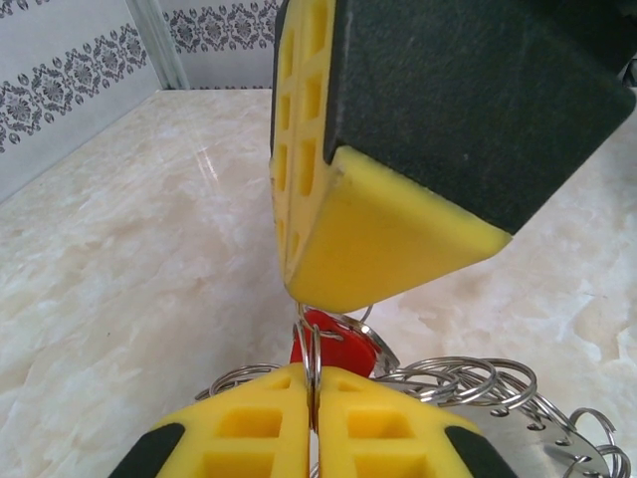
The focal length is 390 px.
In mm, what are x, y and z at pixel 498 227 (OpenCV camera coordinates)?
(31, -2, 65)

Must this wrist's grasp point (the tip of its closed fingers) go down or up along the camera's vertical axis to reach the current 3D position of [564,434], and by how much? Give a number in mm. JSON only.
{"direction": "down", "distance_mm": 57}

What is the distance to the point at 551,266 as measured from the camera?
0.280 metres

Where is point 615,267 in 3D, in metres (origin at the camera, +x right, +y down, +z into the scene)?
(0.212, 0.017, 0.270)

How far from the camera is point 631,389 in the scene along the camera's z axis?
211 millimetres

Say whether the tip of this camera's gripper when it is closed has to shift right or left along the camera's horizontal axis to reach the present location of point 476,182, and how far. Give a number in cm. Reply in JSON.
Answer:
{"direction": "right", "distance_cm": 2.5}

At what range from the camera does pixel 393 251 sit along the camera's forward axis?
0.066m

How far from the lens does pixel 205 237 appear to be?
371 mm

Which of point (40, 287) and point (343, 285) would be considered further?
point (40, 287)

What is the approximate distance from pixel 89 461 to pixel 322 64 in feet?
0.887

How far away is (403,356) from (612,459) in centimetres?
11.2

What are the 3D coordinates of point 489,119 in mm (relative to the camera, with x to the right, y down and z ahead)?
(27, -19, 59)

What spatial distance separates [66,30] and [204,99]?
216 mm

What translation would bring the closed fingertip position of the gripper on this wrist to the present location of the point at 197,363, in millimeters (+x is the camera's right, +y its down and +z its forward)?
(-80, 50, 177)

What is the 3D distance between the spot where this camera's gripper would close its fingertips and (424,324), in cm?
18.7

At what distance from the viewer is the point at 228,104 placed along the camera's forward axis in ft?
1.969

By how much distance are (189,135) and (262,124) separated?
103 millimetres

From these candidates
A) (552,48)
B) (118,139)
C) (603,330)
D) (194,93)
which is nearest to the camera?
(552,48)

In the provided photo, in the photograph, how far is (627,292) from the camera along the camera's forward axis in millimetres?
254

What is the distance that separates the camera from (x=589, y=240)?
0.954 ft

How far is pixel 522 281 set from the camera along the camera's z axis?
0.275 m

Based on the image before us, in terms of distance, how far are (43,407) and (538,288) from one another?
350 millimetres

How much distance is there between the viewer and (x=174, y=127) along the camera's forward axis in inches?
22.30

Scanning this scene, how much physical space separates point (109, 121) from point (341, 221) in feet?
2.362

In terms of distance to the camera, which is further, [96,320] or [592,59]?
[96,320]

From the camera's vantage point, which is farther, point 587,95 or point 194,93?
point 194,93

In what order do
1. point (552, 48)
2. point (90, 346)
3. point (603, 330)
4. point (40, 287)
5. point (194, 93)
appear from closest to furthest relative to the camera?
point (552, 48) < point (603, 330) < point (90, 346) < point (40, 287) < point (194, 93)
